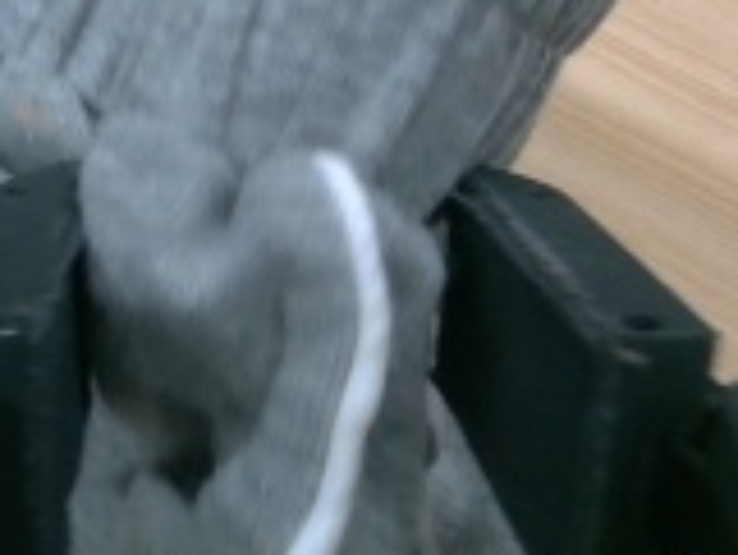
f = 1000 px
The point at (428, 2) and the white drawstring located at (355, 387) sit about 3.7 centimetres from each other.
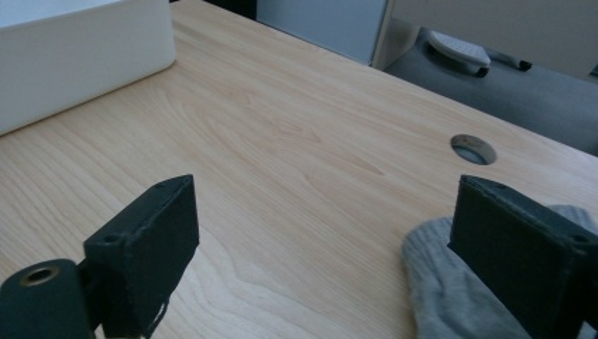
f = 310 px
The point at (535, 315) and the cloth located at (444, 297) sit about 12.3 centimetres from each other.
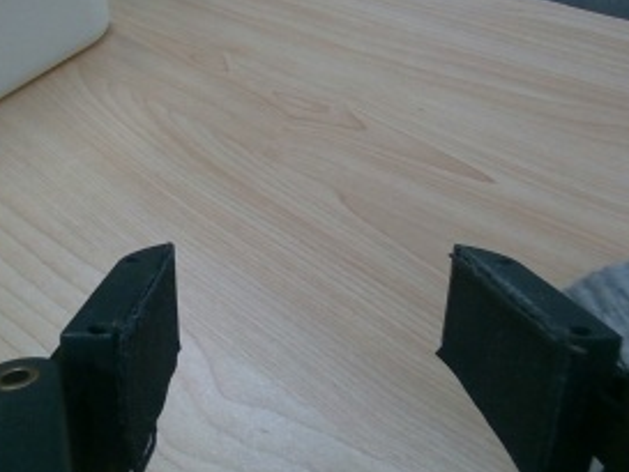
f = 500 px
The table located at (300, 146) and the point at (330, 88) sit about 5.4 centimetres from each other.
